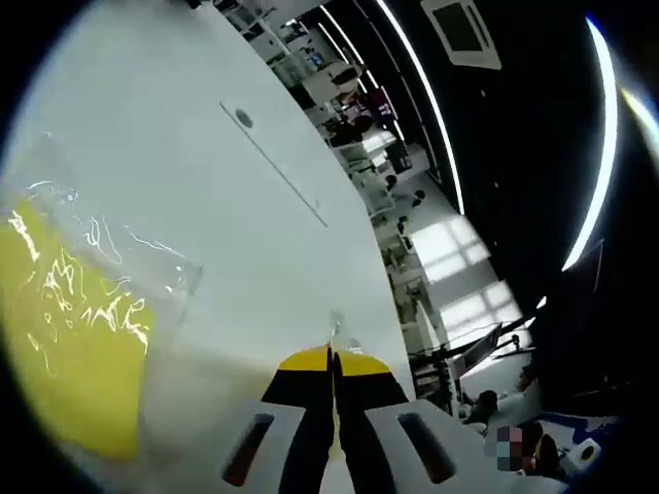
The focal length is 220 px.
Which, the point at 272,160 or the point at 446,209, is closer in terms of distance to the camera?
the point at 272,160

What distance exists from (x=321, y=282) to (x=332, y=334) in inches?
3.01

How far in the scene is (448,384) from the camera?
524 millimetres

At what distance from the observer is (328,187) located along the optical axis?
1.861ft

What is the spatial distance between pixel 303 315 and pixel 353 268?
0.251 meters

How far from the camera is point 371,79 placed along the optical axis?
475.8 centimetres

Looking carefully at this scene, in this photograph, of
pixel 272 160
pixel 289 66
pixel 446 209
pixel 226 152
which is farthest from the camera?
pixel 446 209

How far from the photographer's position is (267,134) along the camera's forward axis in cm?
34.2

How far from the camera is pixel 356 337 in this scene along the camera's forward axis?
1.083 feet

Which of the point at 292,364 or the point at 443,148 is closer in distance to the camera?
the point at 292,364

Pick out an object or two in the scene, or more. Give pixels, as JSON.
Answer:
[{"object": "clear wrap", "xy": [154, 257]}, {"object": "block", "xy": [62, 350]}]

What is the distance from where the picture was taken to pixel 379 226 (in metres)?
3.743

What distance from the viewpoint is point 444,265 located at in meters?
4.668

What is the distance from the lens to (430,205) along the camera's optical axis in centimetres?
563.3

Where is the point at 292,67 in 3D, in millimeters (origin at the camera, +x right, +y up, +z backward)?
(-522, 2300, -2045)

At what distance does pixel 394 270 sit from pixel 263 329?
185.60 inches

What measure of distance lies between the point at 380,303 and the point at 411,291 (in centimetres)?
447.5

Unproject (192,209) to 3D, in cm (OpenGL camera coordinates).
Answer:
(-11.4, 3.1, -14.7)
